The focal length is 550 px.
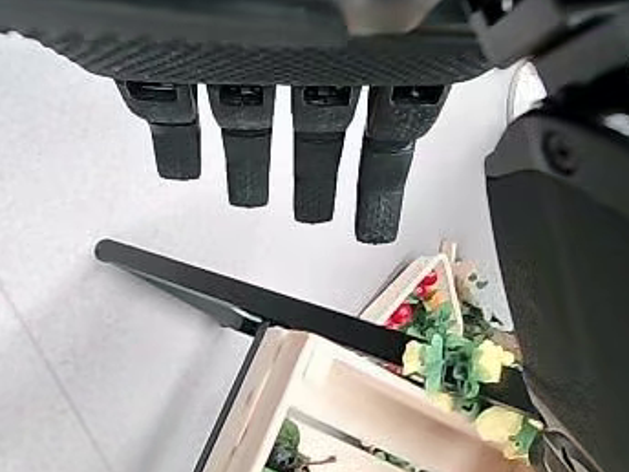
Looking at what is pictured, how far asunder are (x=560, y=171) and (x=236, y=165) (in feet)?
0.319

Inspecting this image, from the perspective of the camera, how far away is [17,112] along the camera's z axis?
61.7 centimetres

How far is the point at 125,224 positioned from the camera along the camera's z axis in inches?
29.63

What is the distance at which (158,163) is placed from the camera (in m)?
0.149

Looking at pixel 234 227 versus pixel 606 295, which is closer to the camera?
pixel 606 295

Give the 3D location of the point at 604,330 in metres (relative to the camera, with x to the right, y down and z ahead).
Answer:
(0.036, 0.012, 0.072)

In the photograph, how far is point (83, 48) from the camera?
71 mm

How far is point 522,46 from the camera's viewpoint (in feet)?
0.210

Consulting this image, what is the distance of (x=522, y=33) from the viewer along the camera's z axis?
0.205 feet

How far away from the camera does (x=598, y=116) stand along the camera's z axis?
6.4 centimetres

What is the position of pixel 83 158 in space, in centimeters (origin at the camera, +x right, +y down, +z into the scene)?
(-29.6, -10.1, 68.8)

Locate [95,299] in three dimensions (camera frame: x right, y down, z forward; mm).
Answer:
(-299, 85, 734)

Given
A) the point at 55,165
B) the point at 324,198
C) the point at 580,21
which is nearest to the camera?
the point at 580,21

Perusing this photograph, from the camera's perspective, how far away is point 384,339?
45.0 centimetres

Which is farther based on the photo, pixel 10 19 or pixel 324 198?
pixel 324 198

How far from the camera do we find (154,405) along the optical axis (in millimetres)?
847

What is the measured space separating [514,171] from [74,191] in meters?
0.696

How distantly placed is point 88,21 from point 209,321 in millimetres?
881

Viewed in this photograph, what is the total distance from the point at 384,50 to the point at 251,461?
1.257 ft

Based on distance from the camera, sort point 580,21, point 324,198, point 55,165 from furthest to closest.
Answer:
1. point 55,165
2. point 324,198
3. point 580,21

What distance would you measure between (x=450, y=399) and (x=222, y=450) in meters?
0.190

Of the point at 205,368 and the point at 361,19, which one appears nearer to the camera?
the point at 361,19

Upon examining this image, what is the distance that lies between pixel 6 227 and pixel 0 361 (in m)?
0.165
